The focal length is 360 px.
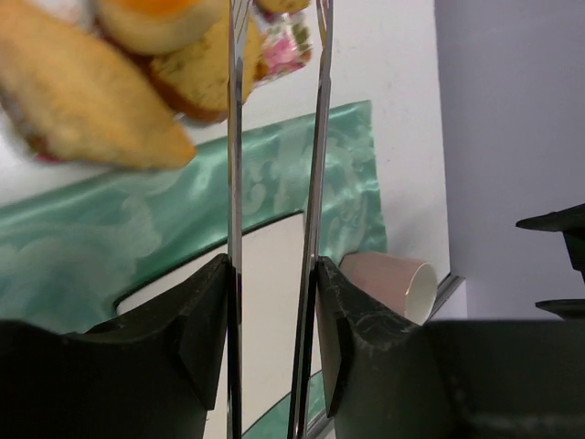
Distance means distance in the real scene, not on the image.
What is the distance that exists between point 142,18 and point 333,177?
0.932 ft

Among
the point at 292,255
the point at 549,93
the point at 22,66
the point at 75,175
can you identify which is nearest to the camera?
the point at 22,66

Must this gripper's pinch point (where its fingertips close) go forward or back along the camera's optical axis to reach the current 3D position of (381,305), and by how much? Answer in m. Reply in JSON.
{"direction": "back", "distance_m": 0.058}

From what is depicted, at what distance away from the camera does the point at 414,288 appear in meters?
0.470

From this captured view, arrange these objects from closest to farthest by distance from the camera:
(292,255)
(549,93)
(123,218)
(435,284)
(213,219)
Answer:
(123,218) < (213,219) < (292,255) < (435,284) < (549,93)

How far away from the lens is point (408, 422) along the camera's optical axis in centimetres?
4.1

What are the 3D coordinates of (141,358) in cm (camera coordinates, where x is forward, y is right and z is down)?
(5.7, -2.3, 2.1)

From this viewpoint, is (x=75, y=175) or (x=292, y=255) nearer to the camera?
(x=75, y=175)

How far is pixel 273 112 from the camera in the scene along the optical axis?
15.06 inches

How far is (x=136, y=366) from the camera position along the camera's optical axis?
5.5 cm

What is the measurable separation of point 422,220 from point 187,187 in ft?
1.569

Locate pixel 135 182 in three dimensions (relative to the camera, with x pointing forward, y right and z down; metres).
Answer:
(0.283, -0.118, -0.032)

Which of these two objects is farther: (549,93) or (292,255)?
(549,93)

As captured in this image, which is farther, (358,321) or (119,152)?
(119,152)

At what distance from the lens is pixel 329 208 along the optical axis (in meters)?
0.459

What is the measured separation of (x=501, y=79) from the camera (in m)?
0.616

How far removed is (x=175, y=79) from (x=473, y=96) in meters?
0.580

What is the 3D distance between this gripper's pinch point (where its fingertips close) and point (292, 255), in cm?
26.0

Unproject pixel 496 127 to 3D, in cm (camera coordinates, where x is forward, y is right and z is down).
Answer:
(64.9, 38.5, -17.4)

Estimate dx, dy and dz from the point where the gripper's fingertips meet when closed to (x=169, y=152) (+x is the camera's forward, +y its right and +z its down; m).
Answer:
(0.096, -0.074, -0.065)

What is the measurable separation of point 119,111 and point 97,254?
0.370 ft

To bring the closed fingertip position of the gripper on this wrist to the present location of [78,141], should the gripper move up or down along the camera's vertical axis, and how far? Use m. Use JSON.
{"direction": "up", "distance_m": 0.065}

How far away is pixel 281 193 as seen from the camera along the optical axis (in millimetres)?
395

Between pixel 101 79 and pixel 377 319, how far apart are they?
225 mm

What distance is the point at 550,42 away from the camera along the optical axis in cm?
56.2

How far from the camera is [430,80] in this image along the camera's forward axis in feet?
2.004

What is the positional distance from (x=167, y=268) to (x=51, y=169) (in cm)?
11.6
